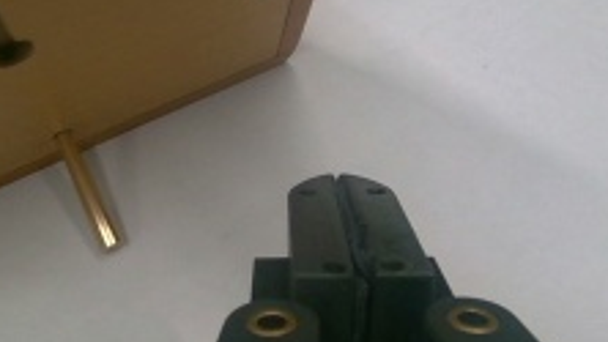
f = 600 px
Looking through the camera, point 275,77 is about 0.221 m away.
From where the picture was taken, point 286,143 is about 0.204 m away.
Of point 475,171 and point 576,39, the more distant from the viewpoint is point 576,39.
